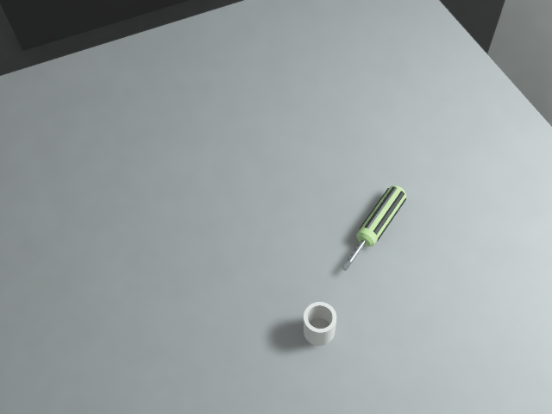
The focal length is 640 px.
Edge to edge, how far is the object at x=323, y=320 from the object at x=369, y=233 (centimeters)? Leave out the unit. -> 5.0
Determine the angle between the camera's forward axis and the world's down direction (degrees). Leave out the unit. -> 33
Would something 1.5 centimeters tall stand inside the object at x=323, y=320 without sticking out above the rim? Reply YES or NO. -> YES
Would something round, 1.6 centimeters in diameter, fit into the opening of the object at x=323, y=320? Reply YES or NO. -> YES
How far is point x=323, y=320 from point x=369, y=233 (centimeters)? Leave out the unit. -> 10.1
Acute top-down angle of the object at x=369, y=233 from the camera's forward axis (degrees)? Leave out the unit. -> 37
